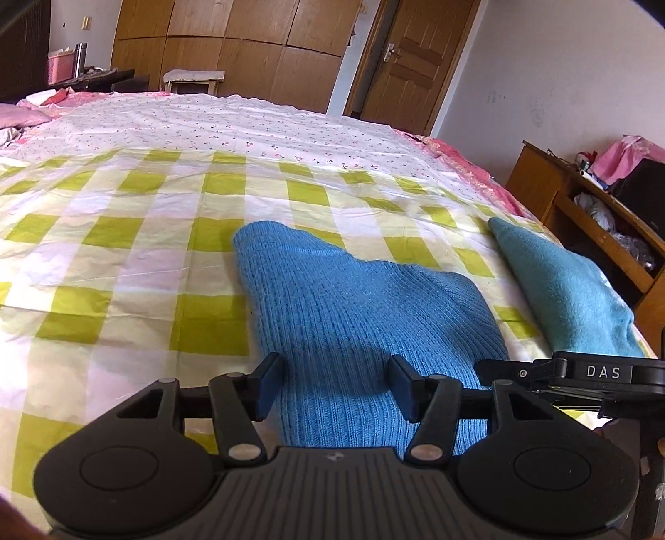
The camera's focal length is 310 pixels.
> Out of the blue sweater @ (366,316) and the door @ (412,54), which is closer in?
blue sweater
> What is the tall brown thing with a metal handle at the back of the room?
It is a wooden door.
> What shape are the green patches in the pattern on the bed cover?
They are roughly square or rectangular, forming a checked pattern.
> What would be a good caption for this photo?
A black gripper reaches toward folded blue fabric on a bed in a bedroom.
